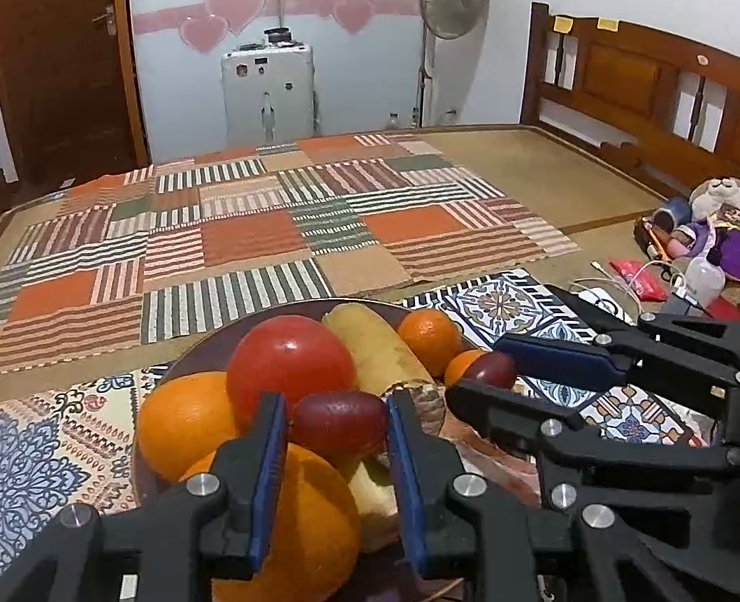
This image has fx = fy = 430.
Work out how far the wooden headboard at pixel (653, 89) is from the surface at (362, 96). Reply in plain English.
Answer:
That's roughly 1429 mm.
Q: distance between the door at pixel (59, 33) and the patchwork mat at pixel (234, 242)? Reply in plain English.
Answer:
Around 2179 mm.
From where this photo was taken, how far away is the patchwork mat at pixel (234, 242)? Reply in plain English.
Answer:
About 742 mm.
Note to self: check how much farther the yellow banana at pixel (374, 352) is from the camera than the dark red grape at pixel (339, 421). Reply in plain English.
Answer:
by 66 mm
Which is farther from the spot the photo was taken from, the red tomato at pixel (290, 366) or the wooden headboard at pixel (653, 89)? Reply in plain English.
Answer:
The wooden headboard, by depth.
